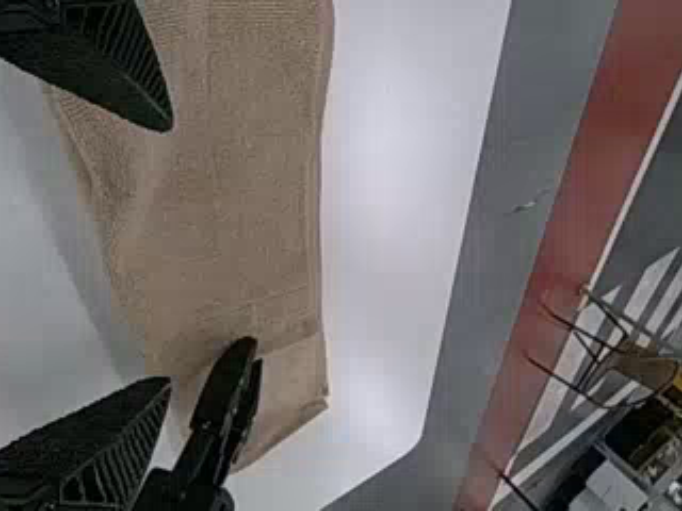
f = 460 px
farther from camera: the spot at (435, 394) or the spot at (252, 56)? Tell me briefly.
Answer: The spot at (435, 394) sits farther back.
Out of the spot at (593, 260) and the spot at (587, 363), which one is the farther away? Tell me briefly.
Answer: The spot at (587, 363) is the farther one.
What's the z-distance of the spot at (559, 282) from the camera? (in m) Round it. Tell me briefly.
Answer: Its depth is about 3.0m.
